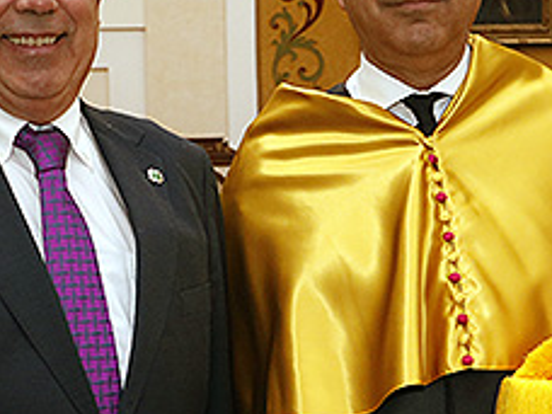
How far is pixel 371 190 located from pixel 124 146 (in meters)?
0.38

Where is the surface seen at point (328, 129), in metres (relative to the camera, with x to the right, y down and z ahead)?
(0.08, -0.12, 2.13)

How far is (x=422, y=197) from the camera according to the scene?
2.06 m

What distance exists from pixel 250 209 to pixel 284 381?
277mm

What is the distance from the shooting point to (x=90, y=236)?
181cm

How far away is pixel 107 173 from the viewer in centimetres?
190

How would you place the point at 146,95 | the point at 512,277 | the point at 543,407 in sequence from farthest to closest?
the point at 146,95 → the point at 512,277 → the point at 543,407

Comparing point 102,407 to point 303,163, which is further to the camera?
point 303,163

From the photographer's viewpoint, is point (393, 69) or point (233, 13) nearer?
point (393, 69)

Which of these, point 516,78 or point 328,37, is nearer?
point 516,78

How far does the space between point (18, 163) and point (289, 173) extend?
446mm

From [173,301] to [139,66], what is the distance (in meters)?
6.09

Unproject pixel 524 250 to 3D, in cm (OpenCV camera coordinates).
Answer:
(37, 6, 204)

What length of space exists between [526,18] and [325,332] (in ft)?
19.4

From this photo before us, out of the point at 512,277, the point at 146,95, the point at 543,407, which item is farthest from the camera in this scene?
the point at 146,95

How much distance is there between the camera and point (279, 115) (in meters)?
2.16

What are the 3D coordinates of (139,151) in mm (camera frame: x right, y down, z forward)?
(-190, -77, 1961)

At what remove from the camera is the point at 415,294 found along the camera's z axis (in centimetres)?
201

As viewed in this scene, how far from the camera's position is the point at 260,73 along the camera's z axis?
787 cm

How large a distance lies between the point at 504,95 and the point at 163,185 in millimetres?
570

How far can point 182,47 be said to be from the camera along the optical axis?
7.77 meters

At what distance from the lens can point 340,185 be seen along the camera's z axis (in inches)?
81.8

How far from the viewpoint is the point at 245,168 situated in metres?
2.14
